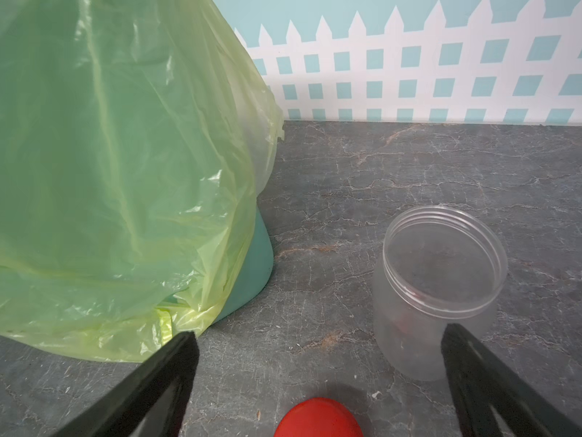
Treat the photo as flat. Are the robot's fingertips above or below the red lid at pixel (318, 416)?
Above.
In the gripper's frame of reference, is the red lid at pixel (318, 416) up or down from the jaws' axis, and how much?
4.5 inches down.
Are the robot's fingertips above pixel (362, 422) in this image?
Yes.
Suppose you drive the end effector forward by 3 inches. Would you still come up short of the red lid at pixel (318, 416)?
No.
